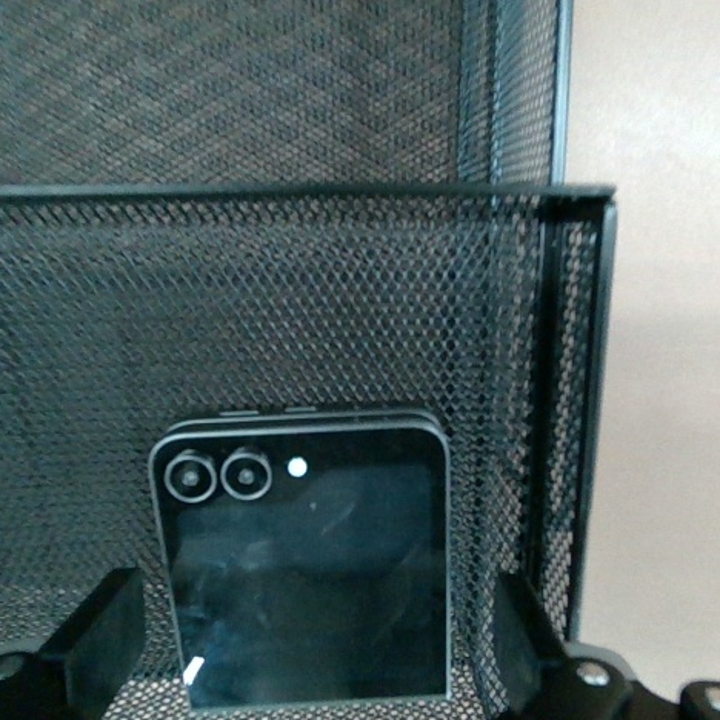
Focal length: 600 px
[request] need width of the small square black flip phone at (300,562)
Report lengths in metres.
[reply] Roughly 0.071 metres.
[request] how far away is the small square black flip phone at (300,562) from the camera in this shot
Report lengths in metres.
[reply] Roughly 0.149 metres.
